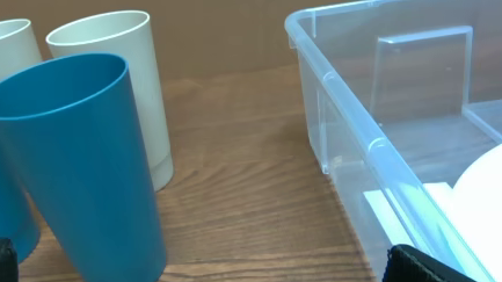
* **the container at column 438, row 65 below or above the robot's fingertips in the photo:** above
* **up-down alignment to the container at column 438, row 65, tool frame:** 4.6 centimetres down
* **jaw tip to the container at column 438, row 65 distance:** 40.4 centimetres
